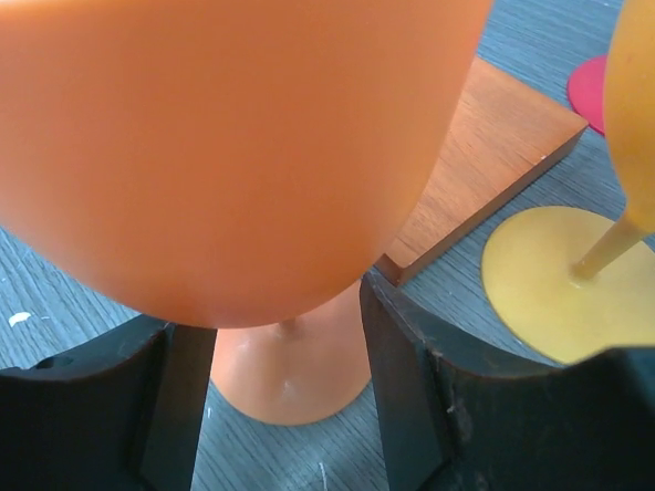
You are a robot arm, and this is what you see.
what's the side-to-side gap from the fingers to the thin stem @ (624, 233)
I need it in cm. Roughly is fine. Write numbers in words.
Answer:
right: eleven centimetres
